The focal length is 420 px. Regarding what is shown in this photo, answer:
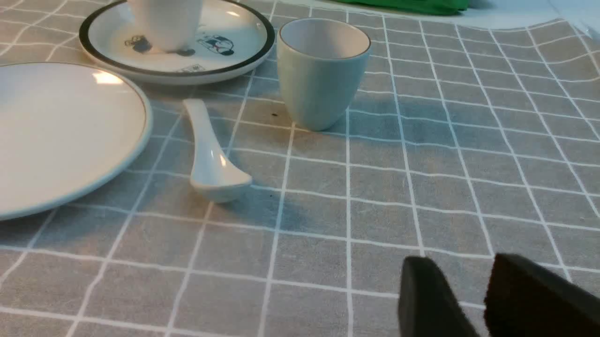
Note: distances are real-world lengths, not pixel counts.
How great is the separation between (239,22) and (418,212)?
1.019 feet

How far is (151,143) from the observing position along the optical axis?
335mm

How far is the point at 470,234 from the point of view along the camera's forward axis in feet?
0.990

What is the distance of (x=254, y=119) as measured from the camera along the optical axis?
1.228 ft

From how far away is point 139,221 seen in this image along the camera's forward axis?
0.915ft

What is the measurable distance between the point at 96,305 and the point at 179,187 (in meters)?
0.098

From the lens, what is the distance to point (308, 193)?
12.38 inches

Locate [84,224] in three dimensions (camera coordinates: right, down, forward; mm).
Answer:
(-142, 31, 272)

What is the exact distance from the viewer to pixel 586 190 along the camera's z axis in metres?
0.352

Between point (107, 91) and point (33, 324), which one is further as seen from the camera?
point (107, 91)

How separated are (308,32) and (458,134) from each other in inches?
6.45

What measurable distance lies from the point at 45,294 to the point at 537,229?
0.323 m

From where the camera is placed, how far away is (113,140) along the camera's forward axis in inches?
12.52

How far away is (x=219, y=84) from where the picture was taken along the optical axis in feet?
1.348

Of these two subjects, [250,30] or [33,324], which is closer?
[33,324]

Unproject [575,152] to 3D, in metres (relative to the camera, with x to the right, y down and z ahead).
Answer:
(0.243, -0.022, 0.389)

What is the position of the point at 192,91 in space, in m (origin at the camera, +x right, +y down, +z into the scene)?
(-0.108, -0.080, 0.396)

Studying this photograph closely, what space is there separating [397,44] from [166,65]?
0.891 ft

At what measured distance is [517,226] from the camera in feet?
1.025

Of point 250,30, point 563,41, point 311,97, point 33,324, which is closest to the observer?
point 33,324

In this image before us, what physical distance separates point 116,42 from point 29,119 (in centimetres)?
14.0

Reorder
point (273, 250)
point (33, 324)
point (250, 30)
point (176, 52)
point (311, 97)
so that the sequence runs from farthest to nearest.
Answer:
point (250, 30) → point (176, 52) → point (311, 97) → point (273, 250) → point (33, 324)

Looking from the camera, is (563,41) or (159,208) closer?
(159,208)
